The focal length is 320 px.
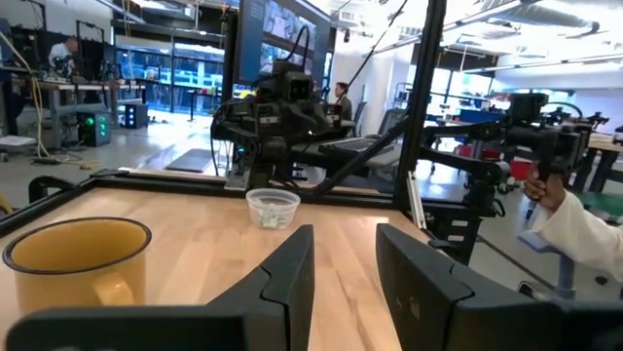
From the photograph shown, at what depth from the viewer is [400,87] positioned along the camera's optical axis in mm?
5157

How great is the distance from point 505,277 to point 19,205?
383.2 cm

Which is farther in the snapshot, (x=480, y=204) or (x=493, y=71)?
(x=493, y=71)

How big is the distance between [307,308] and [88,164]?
452.0 cm

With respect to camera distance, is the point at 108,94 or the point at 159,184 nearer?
the point at 159,184

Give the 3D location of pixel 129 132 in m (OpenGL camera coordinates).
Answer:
(-3.193, 0.808, -5.432)

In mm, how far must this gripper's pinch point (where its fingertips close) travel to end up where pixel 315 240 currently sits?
486

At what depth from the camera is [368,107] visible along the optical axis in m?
5.356

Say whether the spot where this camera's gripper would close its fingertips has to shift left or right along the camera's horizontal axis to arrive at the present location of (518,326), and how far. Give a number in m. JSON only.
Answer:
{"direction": "right", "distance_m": 0.018}

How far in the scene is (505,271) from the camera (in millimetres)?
2382

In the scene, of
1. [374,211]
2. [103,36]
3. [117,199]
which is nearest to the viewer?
[117,199]

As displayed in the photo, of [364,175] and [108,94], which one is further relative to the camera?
[108,94]

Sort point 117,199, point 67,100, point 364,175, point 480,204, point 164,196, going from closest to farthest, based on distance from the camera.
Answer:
point 117,199
point 164,196
point 480,204
point 364,175
point 67,100

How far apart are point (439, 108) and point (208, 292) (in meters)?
5.441

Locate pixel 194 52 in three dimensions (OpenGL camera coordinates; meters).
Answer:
(-1.990, 2.100, -5.209)

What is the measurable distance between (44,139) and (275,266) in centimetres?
541.9

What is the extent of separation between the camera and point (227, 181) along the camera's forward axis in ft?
2.584

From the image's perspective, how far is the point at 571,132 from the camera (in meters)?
0.676

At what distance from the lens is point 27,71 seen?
3.802 m

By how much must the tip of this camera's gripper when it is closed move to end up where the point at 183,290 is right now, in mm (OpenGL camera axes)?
(-176, -123, -290)

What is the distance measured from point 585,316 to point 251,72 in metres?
1.349

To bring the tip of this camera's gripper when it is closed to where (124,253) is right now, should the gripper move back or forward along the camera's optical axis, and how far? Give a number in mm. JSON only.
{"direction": "forward", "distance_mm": 241}

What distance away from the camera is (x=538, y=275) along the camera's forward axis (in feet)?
7.758

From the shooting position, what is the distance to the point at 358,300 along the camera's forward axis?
1.393ft

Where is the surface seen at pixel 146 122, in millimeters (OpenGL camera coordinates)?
(-2872, 966, -5375)

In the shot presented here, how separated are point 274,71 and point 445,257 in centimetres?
61.4

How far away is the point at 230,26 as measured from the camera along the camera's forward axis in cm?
121.3
